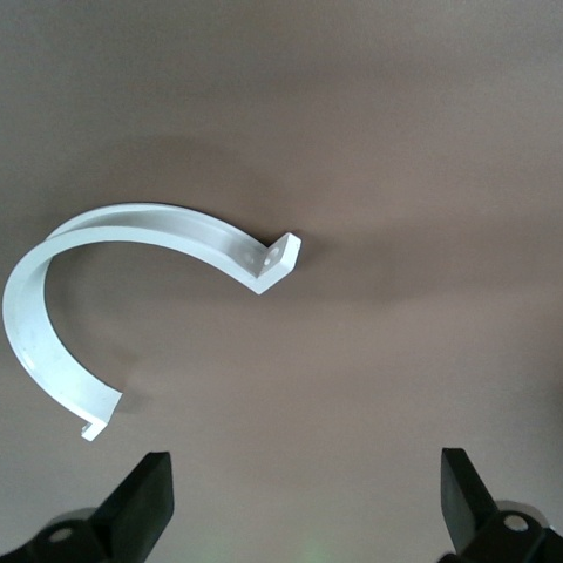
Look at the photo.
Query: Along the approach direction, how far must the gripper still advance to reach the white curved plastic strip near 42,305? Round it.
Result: Approx. 9 centimeters
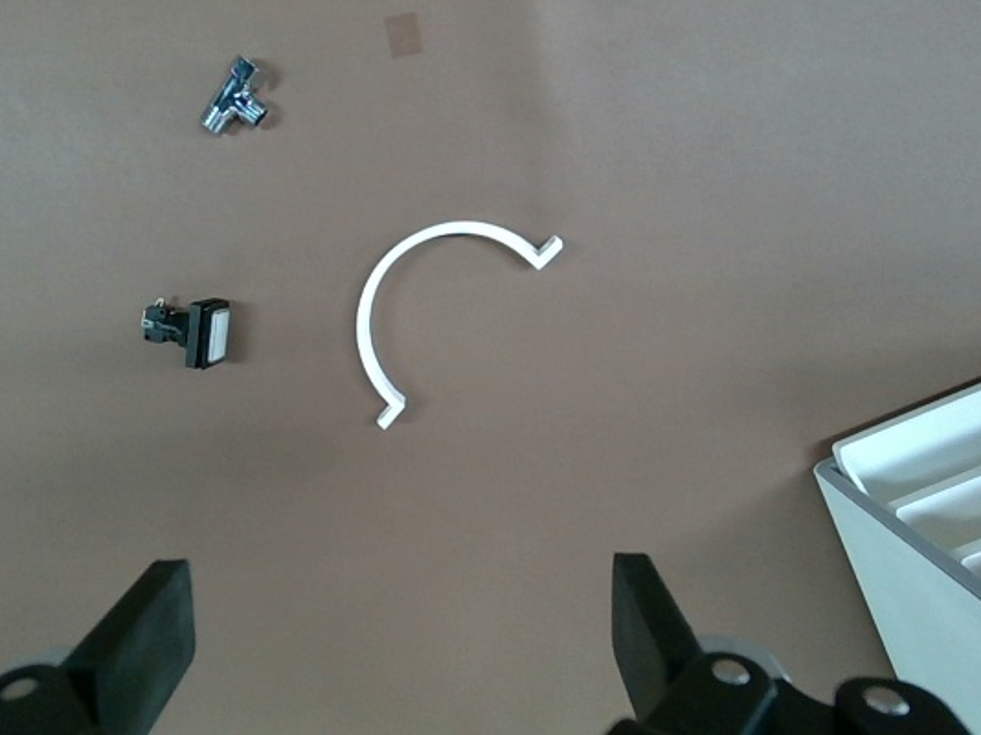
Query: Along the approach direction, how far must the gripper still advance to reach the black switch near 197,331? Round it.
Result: Approx. 37 centimeters
